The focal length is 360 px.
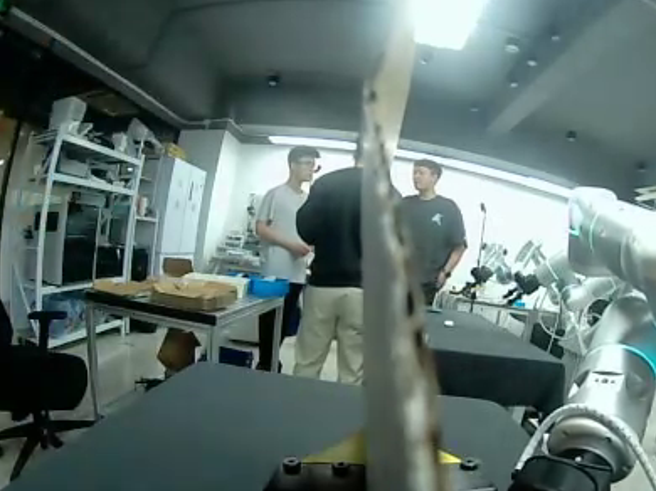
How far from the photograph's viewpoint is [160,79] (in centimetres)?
331.8

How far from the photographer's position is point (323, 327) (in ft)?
5.236

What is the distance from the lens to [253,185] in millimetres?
4753

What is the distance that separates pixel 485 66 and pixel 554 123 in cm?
142.8

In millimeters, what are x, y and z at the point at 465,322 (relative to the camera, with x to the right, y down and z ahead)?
(730, 400, 1760)

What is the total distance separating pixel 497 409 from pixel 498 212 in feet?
13.470

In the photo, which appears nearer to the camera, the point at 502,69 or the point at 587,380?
the point at 587,380

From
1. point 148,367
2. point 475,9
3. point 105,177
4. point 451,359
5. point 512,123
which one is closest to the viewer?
point 451,359

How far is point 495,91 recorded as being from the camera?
11.836 ft

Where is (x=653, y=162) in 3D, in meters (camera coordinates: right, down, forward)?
(4.611, -1.519, 3.463)

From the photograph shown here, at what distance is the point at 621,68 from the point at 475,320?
2855 millimetres

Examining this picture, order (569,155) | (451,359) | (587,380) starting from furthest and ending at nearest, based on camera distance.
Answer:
1. (569,155)
2. (451,359)
3. (587,380)

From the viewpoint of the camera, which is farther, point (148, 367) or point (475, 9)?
point (148, 367)

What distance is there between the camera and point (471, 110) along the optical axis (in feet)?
13.798

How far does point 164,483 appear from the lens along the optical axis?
30.8 centimetres

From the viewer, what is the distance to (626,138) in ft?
10.712

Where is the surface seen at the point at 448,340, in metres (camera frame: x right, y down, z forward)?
(0.452, 0.354, 1.247)

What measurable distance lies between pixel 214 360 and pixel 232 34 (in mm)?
3439

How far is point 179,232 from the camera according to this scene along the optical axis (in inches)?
148.10

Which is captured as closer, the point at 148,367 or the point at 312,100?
the point at 148,367

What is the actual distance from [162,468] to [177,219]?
146.86 inches

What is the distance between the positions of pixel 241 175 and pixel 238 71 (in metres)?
1.452

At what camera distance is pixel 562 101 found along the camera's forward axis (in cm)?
317.5
